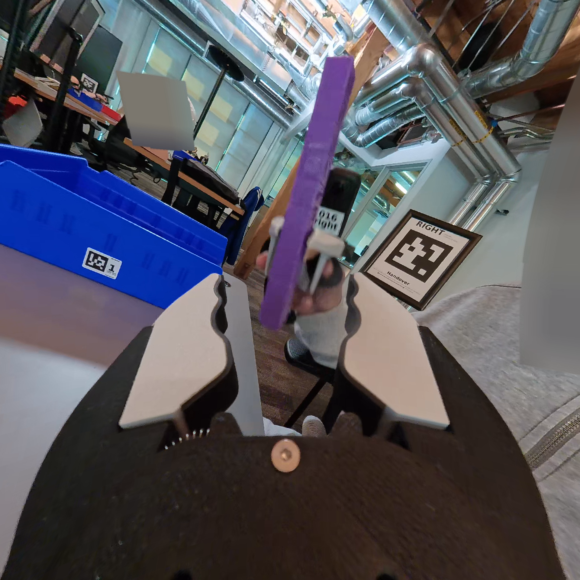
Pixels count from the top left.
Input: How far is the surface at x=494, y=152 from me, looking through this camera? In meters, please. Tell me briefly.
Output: The estimated depth of the surface at x=494, y=152 from the camera is 2.341 meters.
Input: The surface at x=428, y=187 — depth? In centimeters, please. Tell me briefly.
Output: In this image, the depth of the surface at x=428, y=187 is roughly 288.5 centimeters.
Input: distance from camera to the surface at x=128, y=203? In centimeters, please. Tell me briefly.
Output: From the lens, the surface at x=128, y=203 is about 46.5 centimeters away.
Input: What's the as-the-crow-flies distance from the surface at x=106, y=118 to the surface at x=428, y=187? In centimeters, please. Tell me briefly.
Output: The surface at x=106, y=118 and the surface at x=428, y=187 are 409.6 centimeters apart.
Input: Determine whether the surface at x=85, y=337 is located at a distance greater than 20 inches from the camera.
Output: No
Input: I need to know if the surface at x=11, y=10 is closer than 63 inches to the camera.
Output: Yes
